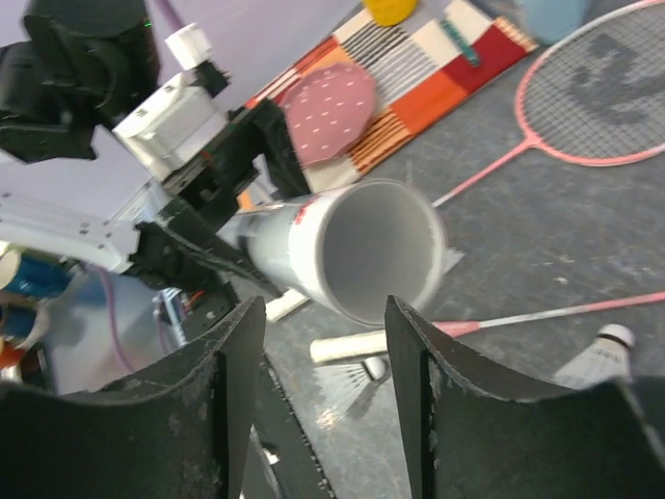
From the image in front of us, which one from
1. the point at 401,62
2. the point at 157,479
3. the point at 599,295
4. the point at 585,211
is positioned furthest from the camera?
the point at 401,62

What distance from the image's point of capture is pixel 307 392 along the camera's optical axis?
1.738 ft

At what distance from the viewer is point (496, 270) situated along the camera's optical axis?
1.538 ft

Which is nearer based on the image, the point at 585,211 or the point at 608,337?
the point at 608,337

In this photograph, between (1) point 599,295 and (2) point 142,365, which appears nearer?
(1) point 599,295

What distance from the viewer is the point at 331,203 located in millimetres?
201

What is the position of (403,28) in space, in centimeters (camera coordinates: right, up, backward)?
(12.1, 36.6, -66.5)

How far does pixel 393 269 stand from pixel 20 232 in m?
0.486

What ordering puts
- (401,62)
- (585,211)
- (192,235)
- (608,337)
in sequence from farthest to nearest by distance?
(401,62), (585,211), (608,337), (192,235)

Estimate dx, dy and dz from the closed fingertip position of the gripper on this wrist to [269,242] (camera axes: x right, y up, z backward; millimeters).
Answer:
(-38, 26, -118)

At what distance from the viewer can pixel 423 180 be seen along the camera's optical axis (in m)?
0.554

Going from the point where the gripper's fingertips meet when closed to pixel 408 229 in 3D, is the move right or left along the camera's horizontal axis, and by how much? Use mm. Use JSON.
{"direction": "right", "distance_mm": 43}

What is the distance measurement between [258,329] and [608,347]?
1.238 ft

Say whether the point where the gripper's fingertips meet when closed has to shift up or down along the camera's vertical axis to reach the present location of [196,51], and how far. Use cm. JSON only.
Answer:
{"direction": "up", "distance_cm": 12.7}

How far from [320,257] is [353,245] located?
2.8cm

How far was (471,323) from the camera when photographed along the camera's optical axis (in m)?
0.449

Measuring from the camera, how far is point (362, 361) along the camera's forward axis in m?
0.501

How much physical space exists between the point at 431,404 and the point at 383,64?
67.0 centimetres

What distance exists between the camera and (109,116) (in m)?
0.295

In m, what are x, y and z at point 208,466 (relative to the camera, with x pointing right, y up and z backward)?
(-0.023, -0.041, -0.077)

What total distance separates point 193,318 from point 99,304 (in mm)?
281

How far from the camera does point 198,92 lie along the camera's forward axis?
0.213 metres

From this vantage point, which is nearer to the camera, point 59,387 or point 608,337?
point 608,337

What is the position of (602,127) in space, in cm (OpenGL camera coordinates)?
(31.2, 14.1, -46.1)

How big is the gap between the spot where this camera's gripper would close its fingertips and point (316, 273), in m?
0.049

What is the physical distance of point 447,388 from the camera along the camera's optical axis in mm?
73

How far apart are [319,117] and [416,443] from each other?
640 mm
